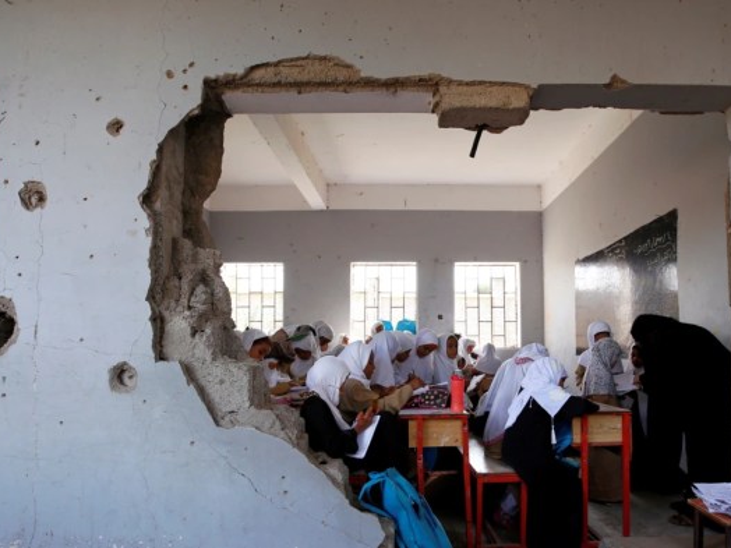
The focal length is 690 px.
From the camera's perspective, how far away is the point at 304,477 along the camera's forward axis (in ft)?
10.5

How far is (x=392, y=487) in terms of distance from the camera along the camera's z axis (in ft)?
11.2

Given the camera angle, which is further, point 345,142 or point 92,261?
point 345,142

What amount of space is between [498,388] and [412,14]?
294 centimetres

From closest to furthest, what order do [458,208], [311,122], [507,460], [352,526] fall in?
[352,526], [507,460], [311,122], [458,208]

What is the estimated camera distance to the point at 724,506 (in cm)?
278

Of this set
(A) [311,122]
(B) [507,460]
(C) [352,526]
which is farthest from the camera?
(A) [311,122]

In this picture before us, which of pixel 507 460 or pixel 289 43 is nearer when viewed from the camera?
pixel 289 43

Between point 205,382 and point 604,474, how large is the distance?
3.49 meters

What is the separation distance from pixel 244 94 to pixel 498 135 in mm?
5889

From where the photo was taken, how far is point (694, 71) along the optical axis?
129 inches

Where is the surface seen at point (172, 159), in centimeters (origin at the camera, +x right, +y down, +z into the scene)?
(-97, -57, 351)

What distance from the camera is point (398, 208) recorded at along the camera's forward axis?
461 inches

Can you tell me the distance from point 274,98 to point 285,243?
27.6 ft

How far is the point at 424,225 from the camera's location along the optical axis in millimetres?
11647

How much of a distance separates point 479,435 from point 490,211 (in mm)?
6741

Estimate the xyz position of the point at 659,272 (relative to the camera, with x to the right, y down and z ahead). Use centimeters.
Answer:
(270, -1, 616)

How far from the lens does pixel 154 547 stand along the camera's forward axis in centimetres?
322

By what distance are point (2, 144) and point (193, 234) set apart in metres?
0.98

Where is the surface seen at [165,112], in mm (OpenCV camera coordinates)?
(-961, -780, 3376)

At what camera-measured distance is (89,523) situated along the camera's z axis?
10.7 ft

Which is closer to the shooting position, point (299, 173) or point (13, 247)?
point (13, 247)

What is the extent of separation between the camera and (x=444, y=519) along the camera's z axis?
5005 mm
